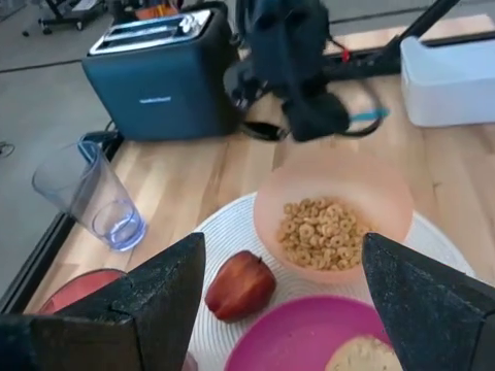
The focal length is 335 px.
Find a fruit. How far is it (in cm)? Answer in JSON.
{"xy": [238, 285], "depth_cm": 33.7}
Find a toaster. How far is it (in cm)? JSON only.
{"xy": [164, 71], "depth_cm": 50.2}
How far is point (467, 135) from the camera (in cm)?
48.1
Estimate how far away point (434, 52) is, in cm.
53.8
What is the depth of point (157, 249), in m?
0.465
